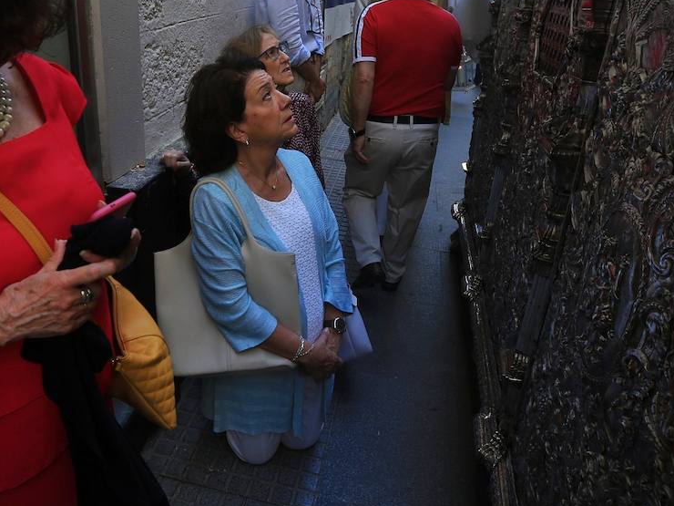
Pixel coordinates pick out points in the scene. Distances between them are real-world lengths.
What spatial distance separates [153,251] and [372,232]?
1.93 m

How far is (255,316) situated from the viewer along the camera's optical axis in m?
2.09

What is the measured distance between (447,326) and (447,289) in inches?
20.5

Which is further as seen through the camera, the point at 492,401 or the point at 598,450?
the point at 492,401

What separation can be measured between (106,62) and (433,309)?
2704 mm

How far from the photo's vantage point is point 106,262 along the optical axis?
1.16 metres

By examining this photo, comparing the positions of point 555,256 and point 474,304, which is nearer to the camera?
point 555,256

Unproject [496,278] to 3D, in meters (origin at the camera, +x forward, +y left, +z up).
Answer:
(2.96, -0.81, -0.12)

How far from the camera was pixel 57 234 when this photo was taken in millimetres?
1193

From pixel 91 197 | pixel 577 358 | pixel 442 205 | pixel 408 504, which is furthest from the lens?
pixel 442 205

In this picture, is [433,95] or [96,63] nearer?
[96,63]

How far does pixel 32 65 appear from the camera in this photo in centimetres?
133

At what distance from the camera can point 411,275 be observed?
4410 millimetres

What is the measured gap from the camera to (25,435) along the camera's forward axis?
126 centimetres

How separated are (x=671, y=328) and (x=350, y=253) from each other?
11.4ft

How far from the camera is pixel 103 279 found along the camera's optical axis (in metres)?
1.26

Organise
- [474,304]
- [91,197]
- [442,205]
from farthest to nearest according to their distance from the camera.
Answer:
[442,205] → [474,304] → [91,197]

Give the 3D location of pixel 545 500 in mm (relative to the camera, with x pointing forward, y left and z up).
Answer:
(1760, -599, -715)

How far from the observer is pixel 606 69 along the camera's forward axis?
163cm

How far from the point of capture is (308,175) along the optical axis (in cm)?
234

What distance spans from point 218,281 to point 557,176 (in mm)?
1220

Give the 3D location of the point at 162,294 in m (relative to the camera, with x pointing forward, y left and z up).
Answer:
(2.12, 0.68, -0.15)

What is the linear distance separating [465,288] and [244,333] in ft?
6.26
